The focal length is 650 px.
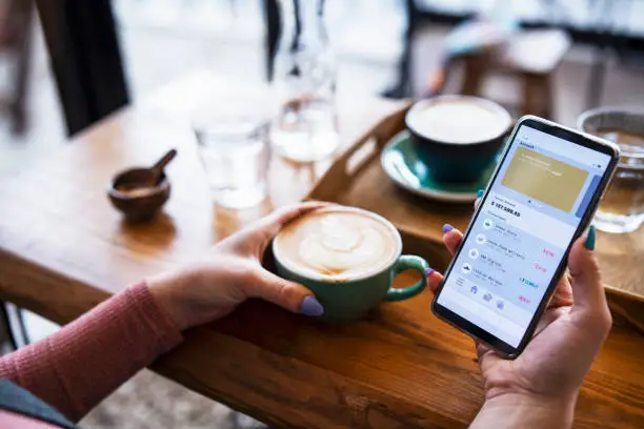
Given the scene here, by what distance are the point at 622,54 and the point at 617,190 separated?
7.37 ft

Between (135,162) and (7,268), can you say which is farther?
(135,162)

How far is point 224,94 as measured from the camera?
4.25 ft

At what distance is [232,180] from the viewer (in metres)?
1.00

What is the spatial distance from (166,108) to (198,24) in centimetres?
231

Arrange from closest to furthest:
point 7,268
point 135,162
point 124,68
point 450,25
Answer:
1. point 7,268
2. point 135,162
3. point 124,68
4. point 450,25

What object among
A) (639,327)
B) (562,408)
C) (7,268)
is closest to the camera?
(562,408)

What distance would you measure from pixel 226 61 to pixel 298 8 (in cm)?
198

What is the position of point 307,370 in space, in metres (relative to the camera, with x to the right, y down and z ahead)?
(-0.02, 0.17, 0.71)

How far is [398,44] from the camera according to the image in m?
3.10

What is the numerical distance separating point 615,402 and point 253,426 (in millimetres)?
848

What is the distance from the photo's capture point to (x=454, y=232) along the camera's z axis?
27.6 inches

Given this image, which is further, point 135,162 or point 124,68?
point 124,68

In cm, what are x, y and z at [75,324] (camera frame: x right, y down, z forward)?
(-29, 13, 76)

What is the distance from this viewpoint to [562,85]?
2.70 metres

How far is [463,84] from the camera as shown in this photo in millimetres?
2074

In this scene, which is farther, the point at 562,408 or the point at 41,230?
the point at 41,230

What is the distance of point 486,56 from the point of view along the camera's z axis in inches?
79.0

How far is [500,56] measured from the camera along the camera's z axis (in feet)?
6.56

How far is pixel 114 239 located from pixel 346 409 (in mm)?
441

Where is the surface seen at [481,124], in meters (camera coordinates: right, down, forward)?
(0.23, -0.13, 0.92)

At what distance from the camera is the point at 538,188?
0.63 meters

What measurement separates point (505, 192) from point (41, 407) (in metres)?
0.50
